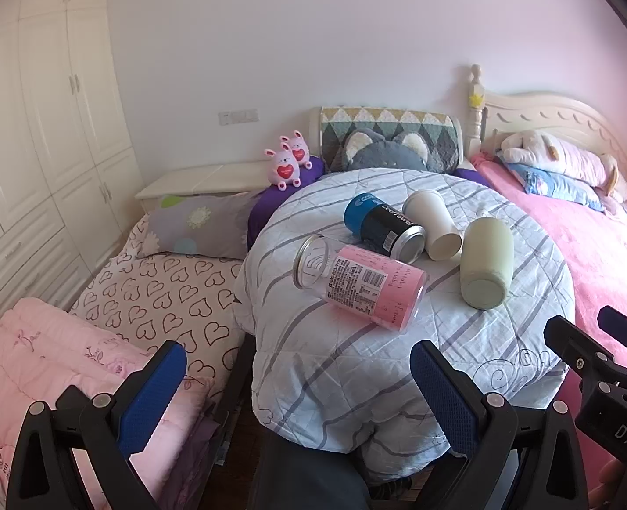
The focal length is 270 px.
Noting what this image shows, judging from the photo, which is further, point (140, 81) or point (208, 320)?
point (140, 81)

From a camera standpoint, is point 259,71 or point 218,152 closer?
point 259,71

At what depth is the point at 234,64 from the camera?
120.2 centimetres

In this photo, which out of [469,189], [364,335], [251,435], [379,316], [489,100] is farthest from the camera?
[489,100]

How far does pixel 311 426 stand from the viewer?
30.7 centimetres

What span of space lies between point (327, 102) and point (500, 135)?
967 millimetres

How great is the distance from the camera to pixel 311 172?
1070mm

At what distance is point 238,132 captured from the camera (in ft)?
4.79

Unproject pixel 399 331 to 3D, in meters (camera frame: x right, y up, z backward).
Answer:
(0.082, -0.072, -0.241)

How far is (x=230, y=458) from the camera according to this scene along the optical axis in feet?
2.29

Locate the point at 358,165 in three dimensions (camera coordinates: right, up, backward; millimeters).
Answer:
(191, 377, -1088)

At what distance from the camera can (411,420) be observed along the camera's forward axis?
244 mm

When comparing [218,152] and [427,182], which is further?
[218,152]

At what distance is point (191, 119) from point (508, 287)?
1.80 m

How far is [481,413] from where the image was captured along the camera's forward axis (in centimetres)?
5.9

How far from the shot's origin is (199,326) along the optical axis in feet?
2.66

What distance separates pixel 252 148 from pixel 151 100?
33.23 inches

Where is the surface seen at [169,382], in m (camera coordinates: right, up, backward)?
(-0.054, -0.048, -0.084)

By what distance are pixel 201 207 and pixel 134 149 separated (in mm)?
1132

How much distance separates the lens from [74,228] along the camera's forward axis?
119.4cm

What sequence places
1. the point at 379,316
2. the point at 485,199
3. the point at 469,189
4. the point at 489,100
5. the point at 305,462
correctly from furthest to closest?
the point at 489,100 → the point at 469,189 → the point at 485,199 → the point at 305,462 → the point at 379,316

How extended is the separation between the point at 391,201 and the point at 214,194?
106.1 cm

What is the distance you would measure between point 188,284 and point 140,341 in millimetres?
304
